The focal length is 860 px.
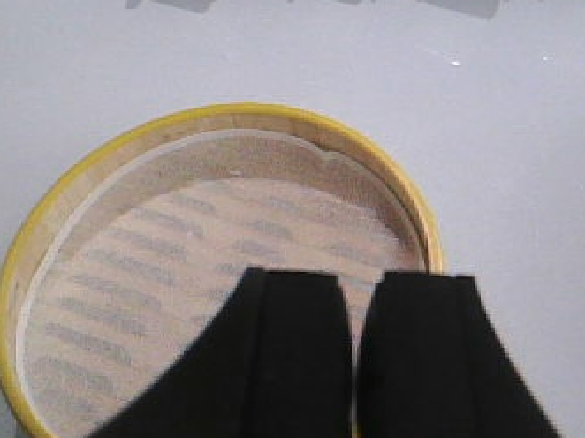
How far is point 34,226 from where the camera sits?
478 millimetres

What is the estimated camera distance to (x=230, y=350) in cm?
9.6

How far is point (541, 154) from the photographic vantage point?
0.53m

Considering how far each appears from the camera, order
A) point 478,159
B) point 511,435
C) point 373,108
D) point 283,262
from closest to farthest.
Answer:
point 511,435 < point 283,262 < point 478,159 < point 373,108

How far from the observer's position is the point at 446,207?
1.707ft

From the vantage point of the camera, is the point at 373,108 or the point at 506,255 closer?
the point at 506,255

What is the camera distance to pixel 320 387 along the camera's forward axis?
9.2cm

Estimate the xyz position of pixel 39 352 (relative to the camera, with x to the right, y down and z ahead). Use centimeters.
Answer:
(-13.4, 7.0, 48.7)

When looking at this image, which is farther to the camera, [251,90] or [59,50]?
[59,50]

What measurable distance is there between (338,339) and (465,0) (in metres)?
0.56

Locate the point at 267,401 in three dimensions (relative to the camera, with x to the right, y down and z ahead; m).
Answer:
(-0.002, 0.018, 0.090)

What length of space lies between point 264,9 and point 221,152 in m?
0.16

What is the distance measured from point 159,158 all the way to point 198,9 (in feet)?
0.55

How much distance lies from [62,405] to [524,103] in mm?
329

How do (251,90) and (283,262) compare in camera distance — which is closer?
(283,262)

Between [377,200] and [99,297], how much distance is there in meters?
0.17

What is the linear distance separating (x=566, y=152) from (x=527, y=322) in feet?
0.40

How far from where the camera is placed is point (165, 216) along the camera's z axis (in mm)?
521

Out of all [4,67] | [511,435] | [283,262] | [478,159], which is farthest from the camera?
[4,67]

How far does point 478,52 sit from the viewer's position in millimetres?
585

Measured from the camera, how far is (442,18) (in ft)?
1.99

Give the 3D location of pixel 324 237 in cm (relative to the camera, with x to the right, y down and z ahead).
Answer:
(1.8, 1.0, 49.1)

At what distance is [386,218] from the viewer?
48.2 centimetres
